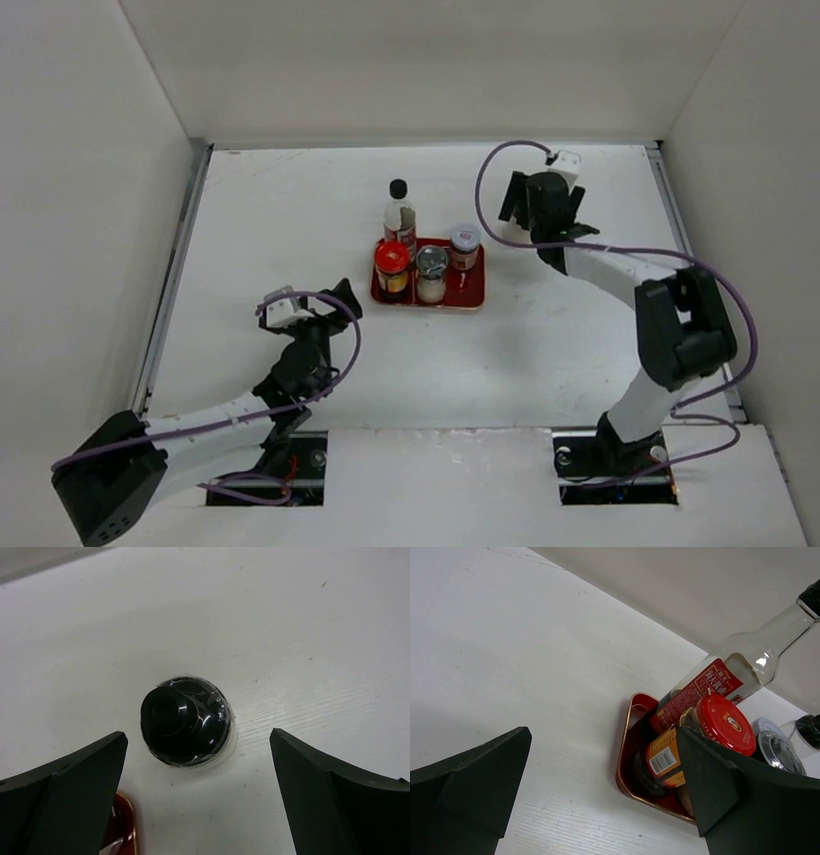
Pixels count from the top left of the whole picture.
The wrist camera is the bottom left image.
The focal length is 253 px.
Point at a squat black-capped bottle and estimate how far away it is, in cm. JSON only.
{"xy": [183, 719], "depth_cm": 12.2}
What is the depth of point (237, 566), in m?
0.301
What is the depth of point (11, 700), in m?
0.300
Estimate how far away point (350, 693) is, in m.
0.252
